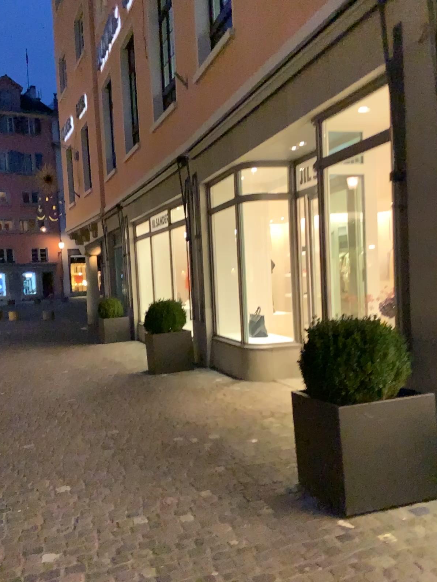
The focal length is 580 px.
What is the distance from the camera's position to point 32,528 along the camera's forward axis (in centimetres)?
321

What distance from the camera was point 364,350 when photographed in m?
3.22

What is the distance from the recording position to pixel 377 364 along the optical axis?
3199 mm

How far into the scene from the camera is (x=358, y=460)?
3.10 metres

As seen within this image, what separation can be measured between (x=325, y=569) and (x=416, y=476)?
934 mm

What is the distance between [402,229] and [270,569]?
7.04 feet

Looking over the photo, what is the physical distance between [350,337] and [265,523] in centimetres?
111

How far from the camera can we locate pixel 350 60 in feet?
13.9

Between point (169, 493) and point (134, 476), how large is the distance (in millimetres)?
436

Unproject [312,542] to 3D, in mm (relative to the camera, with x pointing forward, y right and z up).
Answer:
(2813, 455, -1225)

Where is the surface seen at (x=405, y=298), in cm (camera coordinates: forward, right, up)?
(370, 118, -5)

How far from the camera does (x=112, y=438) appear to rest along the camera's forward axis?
4909 millimetres

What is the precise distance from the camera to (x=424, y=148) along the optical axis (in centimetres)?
345

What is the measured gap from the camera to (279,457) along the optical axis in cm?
407

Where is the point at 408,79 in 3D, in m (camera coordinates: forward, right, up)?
(3.57, 1.15, 1.28)

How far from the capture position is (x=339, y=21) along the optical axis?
435cm
